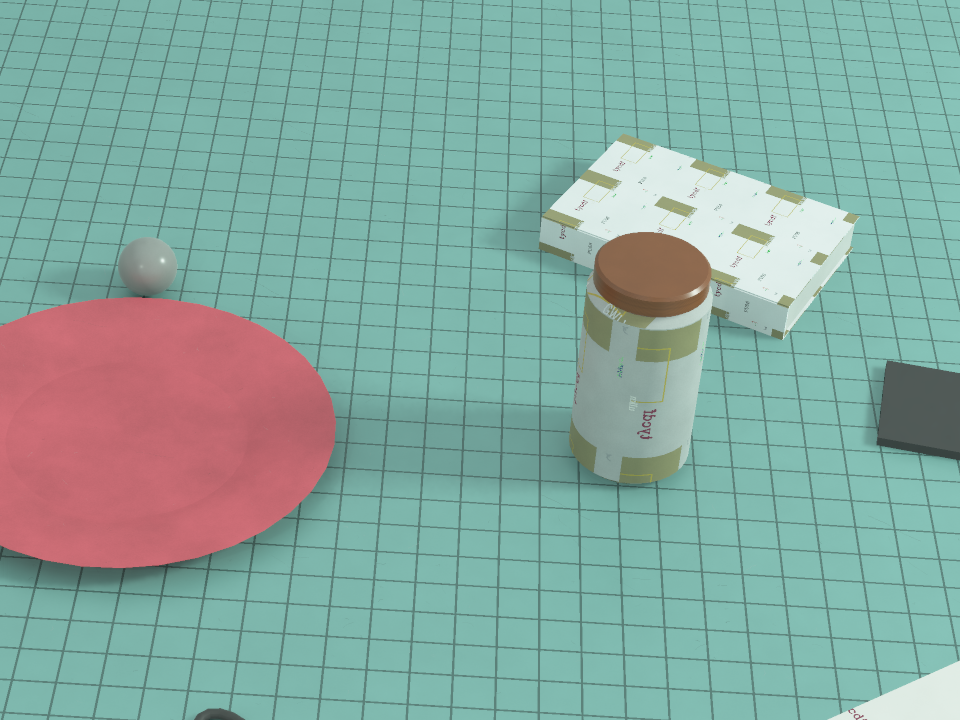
Camera-to-ball at <147, 266> range (centimetres)? Answer: 155 cm
What depth does the camera see the jar at <640, 357> at (centimetres)? Answer: 139 cm
Tell me how far into the scene the spot at pixel <11, 392> sits, measured from the camera. Answer in centimetres. Answer: 148 cm
How far does the spot at pixel <951, 456> lie from the point of view of this shot (centimetres)? Answer: 149 cm
